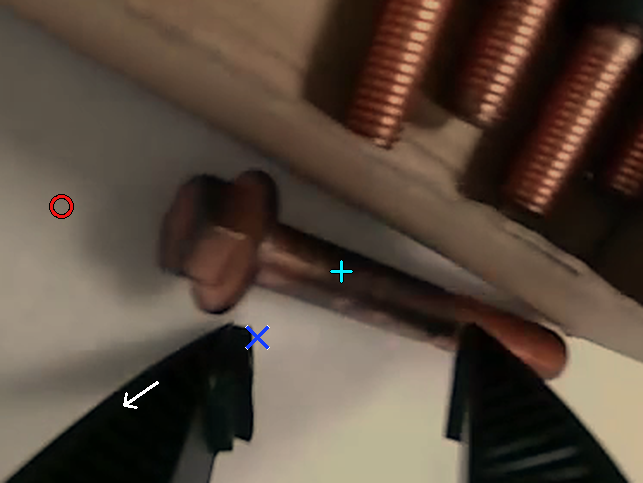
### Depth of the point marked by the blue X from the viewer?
0.13 metres

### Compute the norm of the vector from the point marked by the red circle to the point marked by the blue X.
0.04 metres

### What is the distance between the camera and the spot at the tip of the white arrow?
0.11 metres

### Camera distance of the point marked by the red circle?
0.11 metres

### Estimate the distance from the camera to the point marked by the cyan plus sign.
0.12 metres

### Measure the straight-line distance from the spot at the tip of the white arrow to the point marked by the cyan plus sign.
0.04 metres

